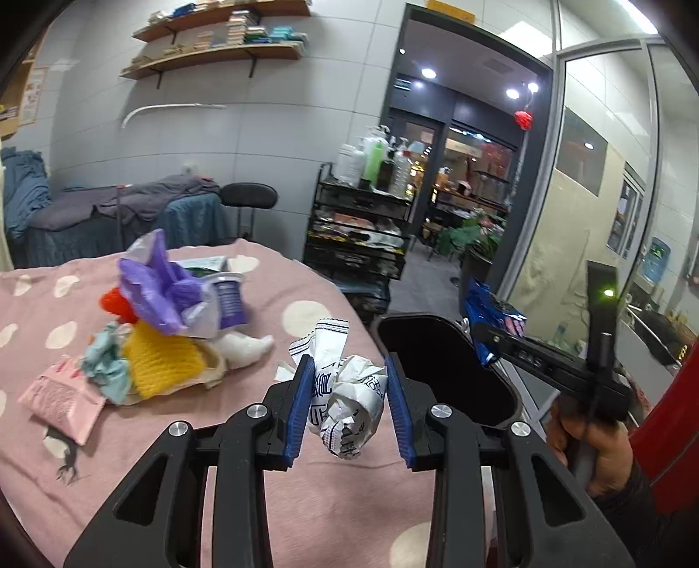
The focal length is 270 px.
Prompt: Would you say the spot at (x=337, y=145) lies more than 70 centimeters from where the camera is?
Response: yes

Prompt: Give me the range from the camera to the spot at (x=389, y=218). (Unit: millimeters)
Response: 925 millimeters

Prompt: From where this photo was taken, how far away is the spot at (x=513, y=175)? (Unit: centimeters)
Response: 383.5 centimeters

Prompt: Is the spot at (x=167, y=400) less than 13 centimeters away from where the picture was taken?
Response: no

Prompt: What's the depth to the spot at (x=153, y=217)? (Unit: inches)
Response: 29.3 inches

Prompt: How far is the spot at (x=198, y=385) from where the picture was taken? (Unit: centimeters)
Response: 25.3 centimeters

